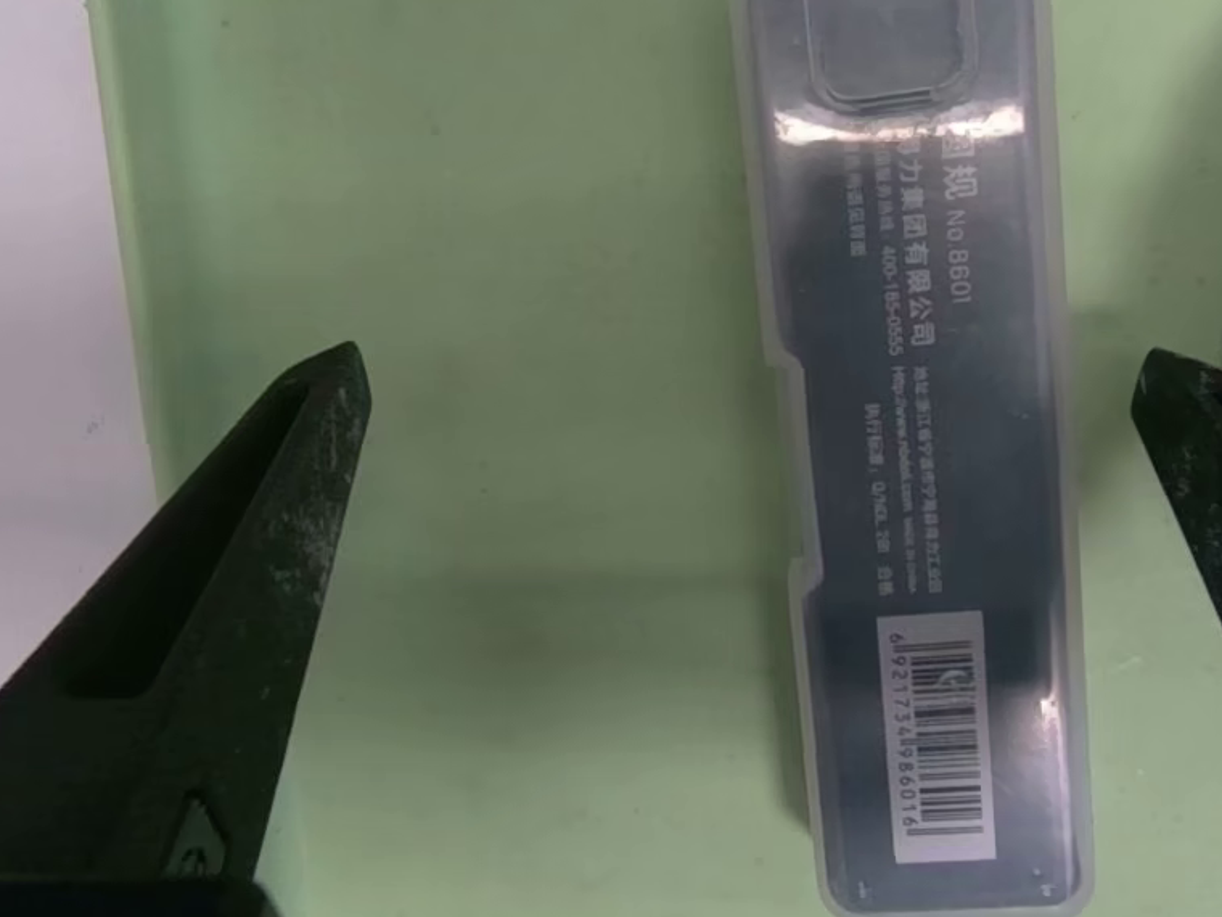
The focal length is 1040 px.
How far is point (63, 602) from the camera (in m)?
0.164
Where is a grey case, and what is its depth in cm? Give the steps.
Location: (912, 472)
Opposite edges: (789, 424), (1062, 408)
Apparent span = sqrt((1062 - 789)^2 + (424 - 408)^2) = 273 px
Physical span: about 3.2 cm
Depth = focal length * physical span / apparent span = 1040 * 3.2 / 273 = 12.2 cm
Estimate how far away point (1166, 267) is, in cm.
13.2
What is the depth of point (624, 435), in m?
0.145
